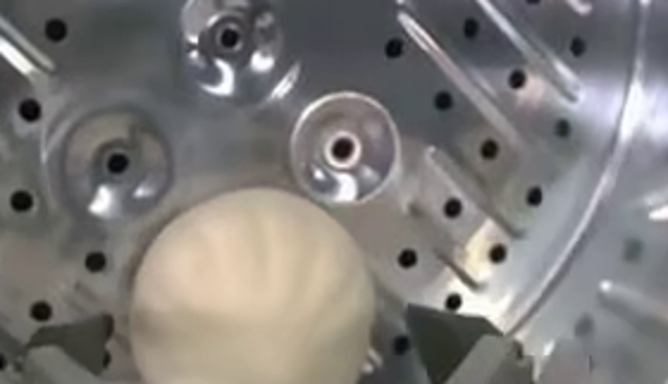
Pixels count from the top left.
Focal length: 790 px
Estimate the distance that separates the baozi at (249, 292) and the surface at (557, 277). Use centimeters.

11.3 centimeters

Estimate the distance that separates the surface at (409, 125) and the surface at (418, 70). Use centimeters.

1.8 centimeters

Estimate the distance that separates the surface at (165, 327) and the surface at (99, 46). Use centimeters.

8.8 centimeters

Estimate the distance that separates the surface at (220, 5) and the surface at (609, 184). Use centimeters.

14.8 centimeters

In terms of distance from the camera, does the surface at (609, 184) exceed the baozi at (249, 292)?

yes

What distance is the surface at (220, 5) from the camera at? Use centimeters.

23.4 centimeters

